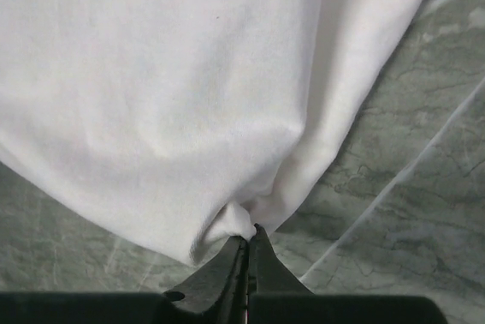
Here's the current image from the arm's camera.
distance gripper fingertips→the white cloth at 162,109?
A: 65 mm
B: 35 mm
A
